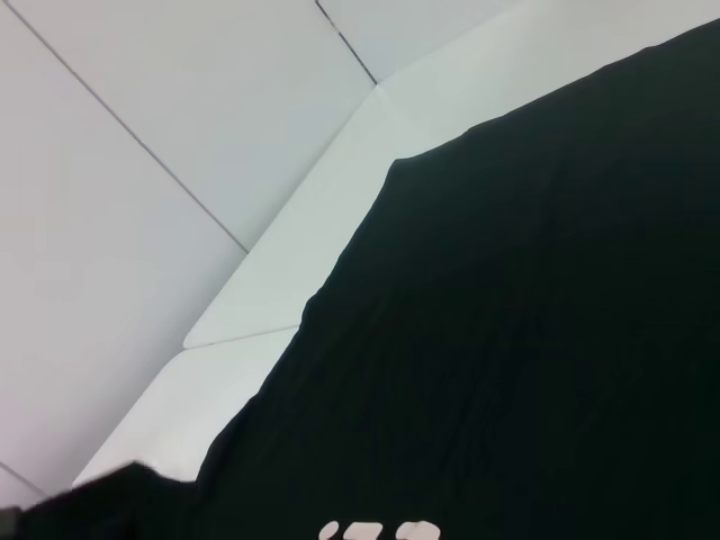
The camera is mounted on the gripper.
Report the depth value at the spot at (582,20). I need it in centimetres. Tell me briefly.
The depth of the spot at (582,20) is 75.4 centimetres.
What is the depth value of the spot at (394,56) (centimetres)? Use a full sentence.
From where the picture was taken, the spot at (394,56) is about 107.6 centimetres away.
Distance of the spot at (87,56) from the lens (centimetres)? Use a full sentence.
The z-distance from the camera to the spot at (87,56) is 83.9 centimetres.
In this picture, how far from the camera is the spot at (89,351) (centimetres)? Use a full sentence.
The estimated depth of the spot at (89,351) from the camera is 80.6 centimetres.
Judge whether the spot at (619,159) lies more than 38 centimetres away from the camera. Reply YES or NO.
YES
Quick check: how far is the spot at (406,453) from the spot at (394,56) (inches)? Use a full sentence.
In the real scene, the spot at (406,453) and the spot at (394,56) are separated by 31.7 inches, point to point.
